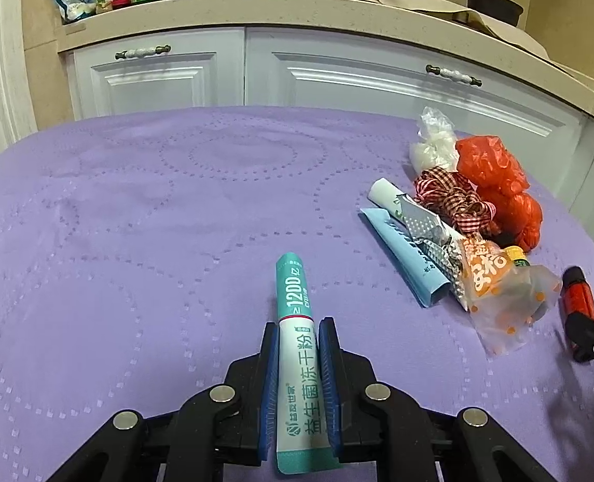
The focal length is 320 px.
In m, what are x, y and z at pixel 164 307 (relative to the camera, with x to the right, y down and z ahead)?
(-0.068, 0.034, 0.151)

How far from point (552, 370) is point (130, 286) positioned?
0.823 ft

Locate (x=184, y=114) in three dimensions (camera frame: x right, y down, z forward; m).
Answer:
(-0.147, -0.168, 0.377)

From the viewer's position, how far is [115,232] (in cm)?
19.2

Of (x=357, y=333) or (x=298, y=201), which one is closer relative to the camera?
(x=357, y=333)

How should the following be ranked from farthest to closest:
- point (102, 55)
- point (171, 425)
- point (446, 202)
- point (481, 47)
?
1. point (102, 55)
2. point (481, 47)
3. point (446, 202)
4. point (171, 425)

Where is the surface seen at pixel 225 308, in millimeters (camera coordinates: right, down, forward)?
(-36, 34, 155)

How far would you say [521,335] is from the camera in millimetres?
141

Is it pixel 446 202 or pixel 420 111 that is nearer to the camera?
pixel 446 202

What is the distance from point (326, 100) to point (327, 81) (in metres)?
0.040

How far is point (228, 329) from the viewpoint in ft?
0.478

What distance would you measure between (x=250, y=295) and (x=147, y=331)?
0.057 m

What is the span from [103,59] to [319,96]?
18.12 inches

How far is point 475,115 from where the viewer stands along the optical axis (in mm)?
555

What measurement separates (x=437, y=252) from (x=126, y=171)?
0.859ft

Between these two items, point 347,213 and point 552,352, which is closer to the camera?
point 552,352

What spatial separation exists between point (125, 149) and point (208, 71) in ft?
1.077

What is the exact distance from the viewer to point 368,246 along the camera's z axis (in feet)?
0.657

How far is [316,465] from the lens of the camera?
3.36 inches

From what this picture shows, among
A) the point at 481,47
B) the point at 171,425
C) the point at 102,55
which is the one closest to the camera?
the point at 171,425

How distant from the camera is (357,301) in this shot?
0.543 feet

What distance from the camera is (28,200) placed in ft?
0.710

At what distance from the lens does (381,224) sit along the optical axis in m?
0.204
